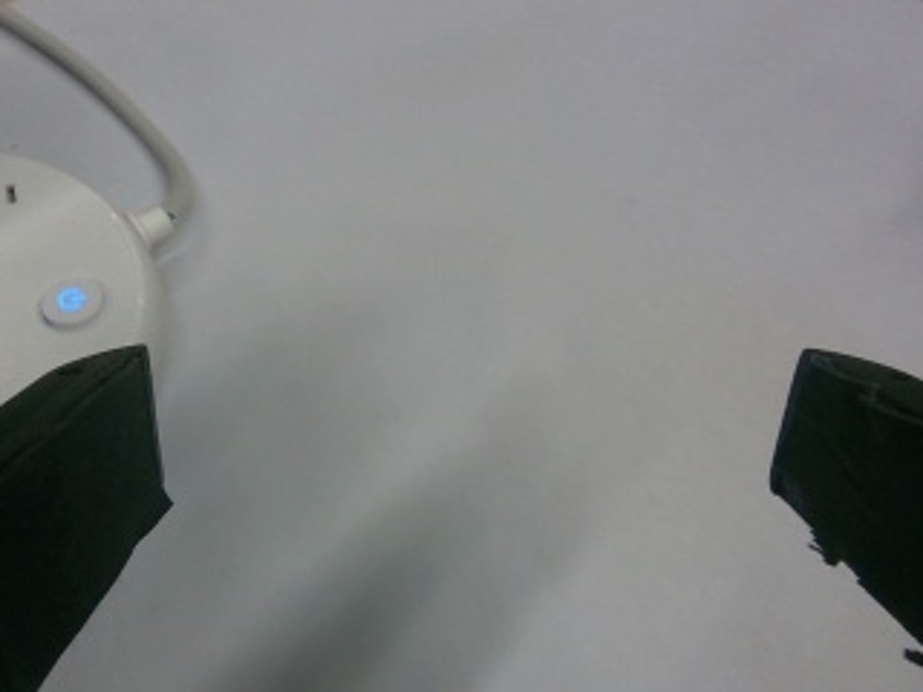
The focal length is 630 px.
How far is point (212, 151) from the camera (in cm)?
24.0
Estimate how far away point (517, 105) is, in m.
0.284
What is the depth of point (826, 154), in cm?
30.3
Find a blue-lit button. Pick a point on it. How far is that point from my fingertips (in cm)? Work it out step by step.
Where the fingertips would meet: pixel (460, 387), depth ≈ 11.4 cm
Blue-lit button: pixel (73, 301), depth ≈ 16.3 cm
Forward = object depth − fingertip depth = 16.3 − 11.4 = 4.9 cm
Right of the fingertips ≈ -9.7 cm
Down from the fingertips ≈ -1.9 cm
Distance = √(forward² + right² + down²) = √(4.9² + (-9.7)² + (-1.9)²) = 11.0 cm
